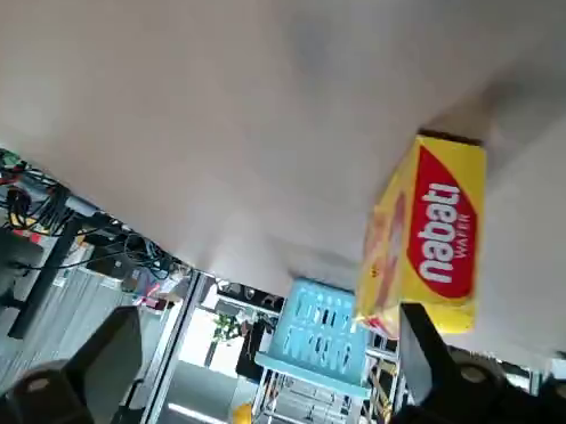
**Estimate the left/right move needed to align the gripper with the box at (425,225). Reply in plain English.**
Laterally, the box at (425,225) lies away from the gripper tips by 6.9 centimeters right.

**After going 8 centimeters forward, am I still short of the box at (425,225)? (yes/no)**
no

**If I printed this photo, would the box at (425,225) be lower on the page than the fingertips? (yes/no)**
No.

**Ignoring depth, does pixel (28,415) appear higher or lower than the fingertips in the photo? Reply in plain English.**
Pixel (28,415) is lower in the photo.

